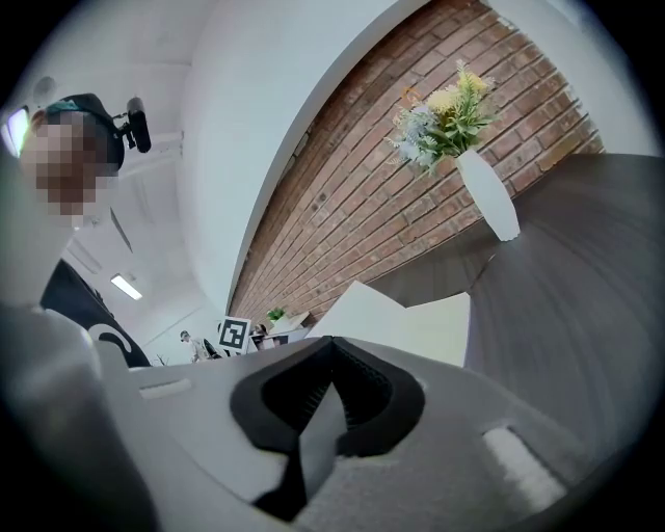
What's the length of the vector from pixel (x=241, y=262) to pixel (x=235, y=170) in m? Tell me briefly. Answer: Looks like 0.793 m.
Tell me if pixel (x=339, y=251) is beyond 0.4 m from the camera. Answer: Yes.
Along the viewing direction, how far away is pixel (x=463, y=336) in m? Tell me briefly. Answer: Estimated at 0.181 m.
